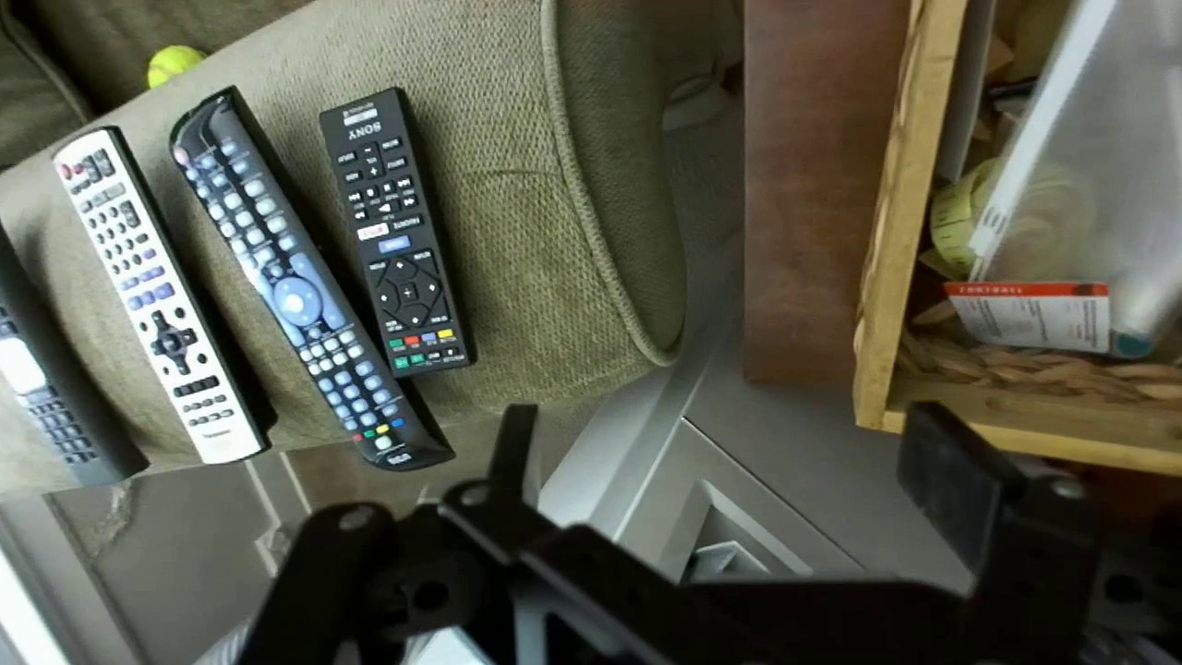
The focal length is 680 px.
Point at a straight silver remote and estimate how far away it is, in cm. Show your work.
Position in the image: (160, 301)
Edges: (81, 134), (235, 461)
Size in the image = √((235 - 81)² + (461 - 134)²) = 361 px
Physical size ≈ 19.2 cm
Distance from the camera = focal length · physical size / size in the image = 680 · 19.2 / 361 = 36.2 cm
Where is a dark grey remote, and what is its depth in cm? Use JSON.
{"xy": [54, 388], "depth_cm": 43.7}
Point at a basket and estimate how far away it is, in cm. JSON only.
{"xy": [908, 213], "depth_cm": 27.0}
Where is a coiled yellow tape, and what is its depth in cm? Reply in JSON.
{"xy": [957, 218], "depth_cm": 31.6}
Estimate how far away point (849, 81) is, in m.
0.364
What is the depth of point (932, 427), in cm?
14.7
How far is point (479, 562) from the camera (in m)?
0.108
